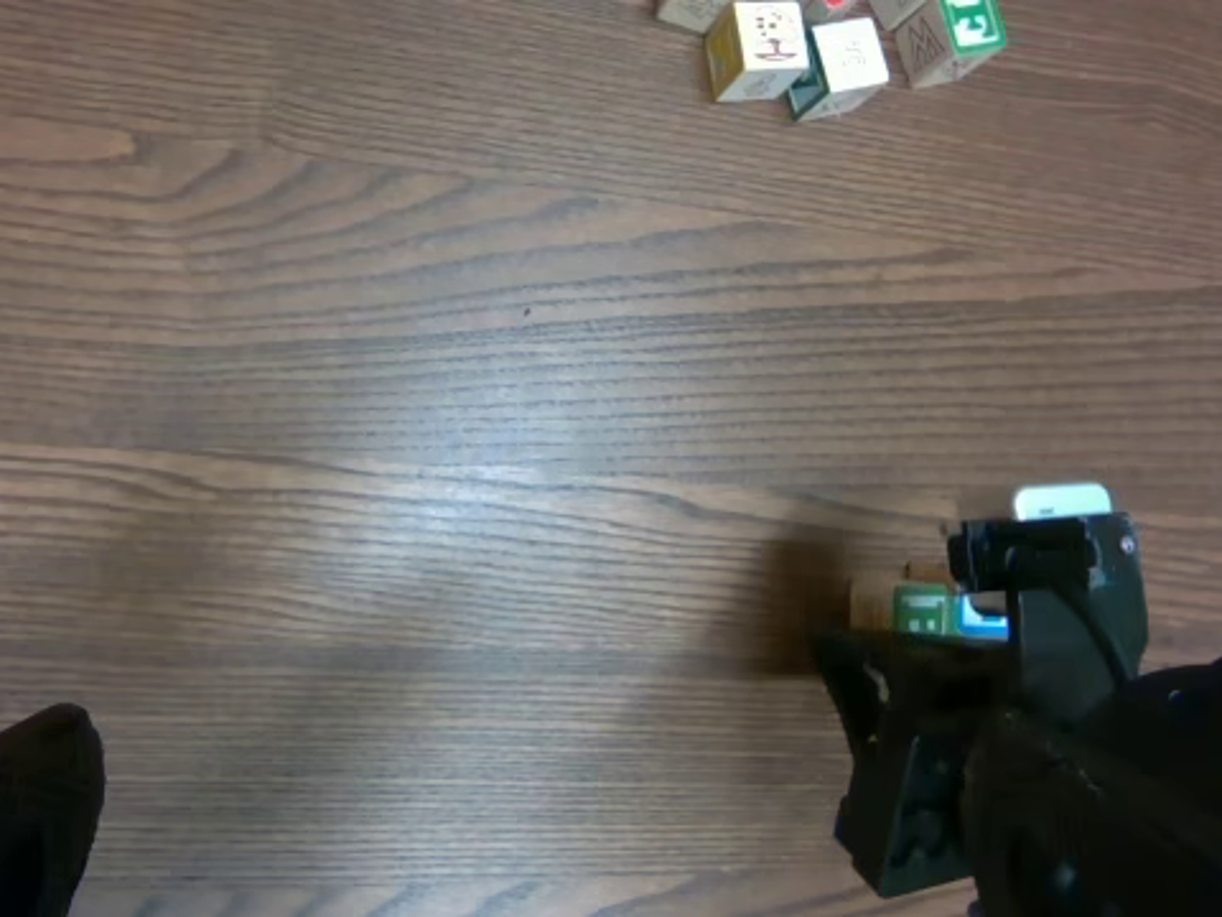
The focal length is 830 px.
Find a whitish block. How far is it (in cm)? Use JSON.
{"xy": [757, 36], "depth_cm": 34.2}
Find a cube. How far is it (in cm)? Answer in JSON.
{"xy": [950, 39], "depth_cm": 36.3}
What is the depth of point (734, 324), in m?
0.364
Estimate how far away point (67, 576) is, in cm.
30.0
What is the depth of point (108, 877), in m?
0.296
